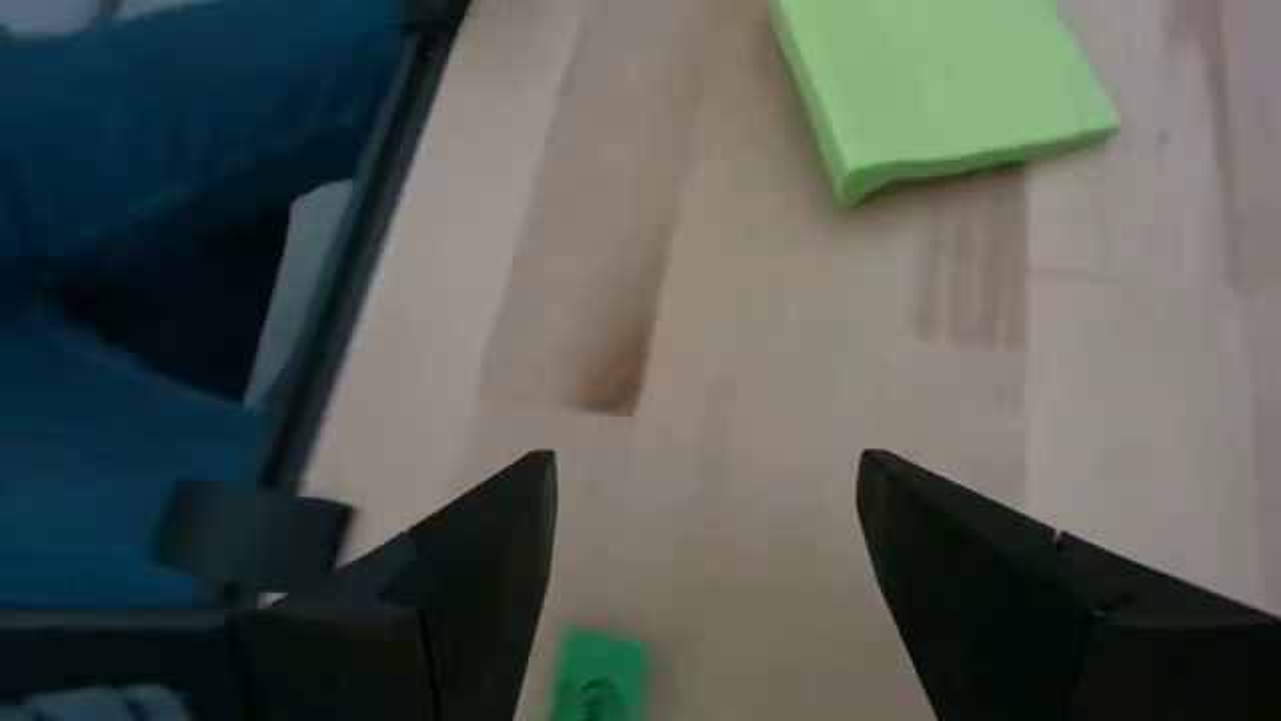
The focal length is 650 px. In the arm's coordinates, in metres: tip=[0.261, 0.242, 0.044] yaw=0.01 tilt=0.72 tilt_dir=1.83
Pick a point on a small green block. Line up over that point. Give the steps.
Small green block: at (603, 679)
Going straight down, the gripper lands at: (733, 512)
Error right in the image ≈ -0.030 m
Error up in the image ≈ -0.038 m
Image right, in the arm's axes = (cos(yaw), sin(yaw)) = (cos(0.01), sin(0.01)) = (1.000, 0.010)
Image up, in the arm's axes = (-sin(yaw), cos(yaw)) = (-0.010, 1.000)
Move = error right · image right + error up · image up = -0.030 · (1.000, 0.010) + (-0.038) · (-0.010, 1.000) = (-0.030, -0.038) m
Goal = tip + move = (0.261, 0.242) + (-0.030, -0.038) = (0.231, 0.204) m
Distance to move = √((-0.030)² + (-0.038)²) = 0.048 m
Already lined up (within 0.02 m)? 0.048 ≥ 0.02, so no
